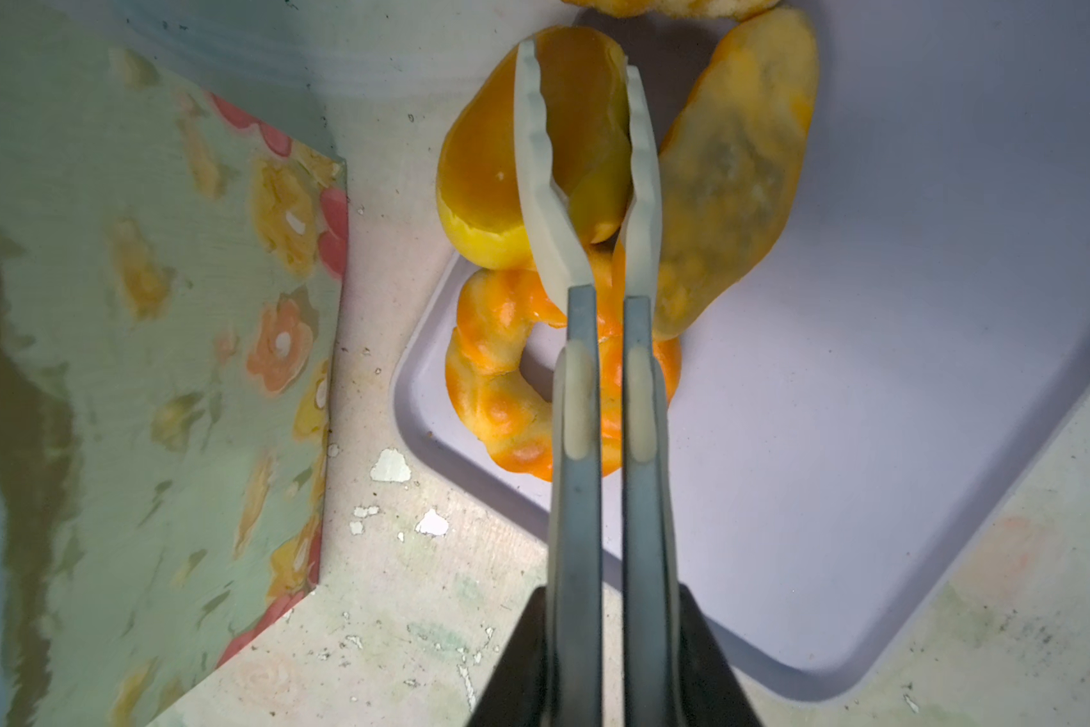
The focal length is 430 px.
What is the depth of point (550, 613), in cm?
7.2
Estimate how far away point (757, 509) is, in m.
0.216
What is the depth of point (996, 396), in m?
0.204
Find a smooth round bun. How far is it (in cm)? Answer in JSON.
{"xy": [486, 177], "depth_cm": 14.0}
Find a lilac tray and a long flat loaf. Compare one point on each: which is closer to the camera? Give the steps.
Lilac tray: pixel (911, 357), depth: about 20.3 cm
Long flat loaf: pixel (732, 177), depth: about 15.6 cm
Compare the depths: 15.6 < 20.3
Answer: long flat loaf
